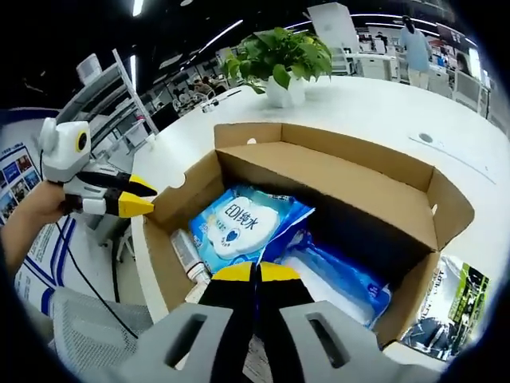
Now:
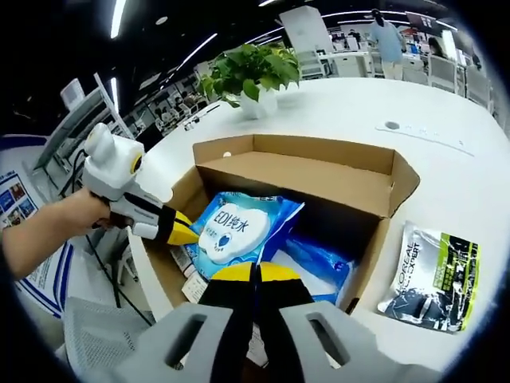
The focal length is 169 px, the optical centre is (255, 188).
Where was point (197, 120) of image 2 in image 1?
[216, 103]
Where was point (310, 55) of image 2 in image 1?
[336, 52]
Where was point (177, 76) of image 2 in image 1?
[198, 59]
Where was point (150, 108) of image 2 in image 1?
[168, 88]
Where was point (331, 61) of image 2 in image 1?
[356, 61]
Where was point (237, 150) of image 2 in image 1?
[263, 138]
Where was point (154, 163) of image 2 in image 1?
[168, 144]
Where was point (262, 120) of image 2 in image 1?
[288, 109]
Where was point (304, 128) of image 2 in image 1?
[334, 124]
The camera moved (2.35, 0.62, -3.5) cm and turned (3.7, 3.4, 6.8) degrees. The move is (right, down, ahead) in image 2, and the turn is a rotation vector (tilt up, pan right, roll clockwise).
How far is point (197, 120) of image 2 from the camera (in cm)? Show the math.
Same point in image 1: (216, 103)
Lens distortion: too large to triangulate
Depth ~ 108.3 cm
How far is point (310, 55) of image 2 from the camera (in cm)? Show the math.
Same point in image 1: (336, 52)
Lens distortion: too large to triangulate
Depth ~ 222.3 cm
